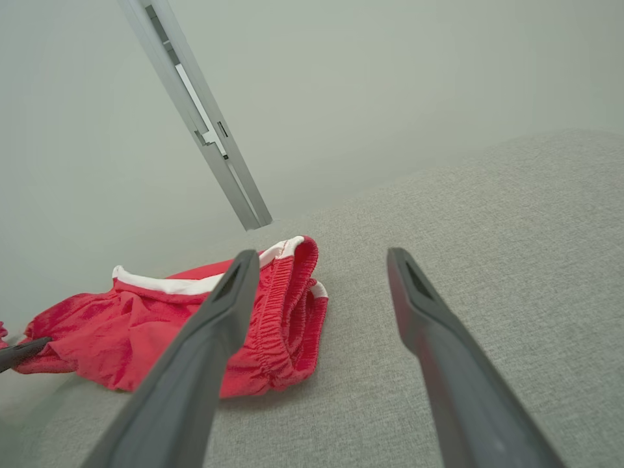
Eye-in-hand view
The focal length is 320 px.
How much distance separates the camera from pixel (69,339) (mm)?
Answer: 289 millimeters
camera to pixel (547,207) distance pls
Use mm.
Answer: 288 millimeters
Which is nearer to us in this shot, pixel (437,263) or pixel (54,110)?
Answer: Pixel (437,263)
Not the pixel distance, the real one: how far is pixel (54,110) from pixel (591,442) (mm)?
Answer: 926 millimeters
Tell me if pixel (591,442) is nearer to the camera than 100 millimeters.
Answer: No
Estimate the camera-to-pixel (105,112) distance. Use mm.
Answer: 670 millimeters
